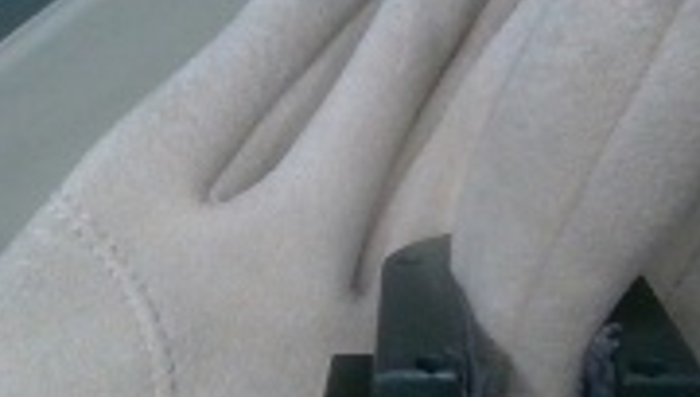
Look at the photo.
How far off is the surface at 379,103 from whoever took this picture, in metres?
0.107 metres.
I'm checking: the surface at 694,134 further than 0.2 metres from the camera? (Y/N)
N.
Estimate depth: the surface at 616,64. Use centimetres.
8.0 centimetres.
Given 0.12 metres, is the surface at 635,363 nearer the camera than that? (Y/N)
Y.
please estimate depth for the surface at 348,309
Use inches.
4.0 inches.
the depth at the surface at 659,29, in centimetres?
7.8 centimetres.
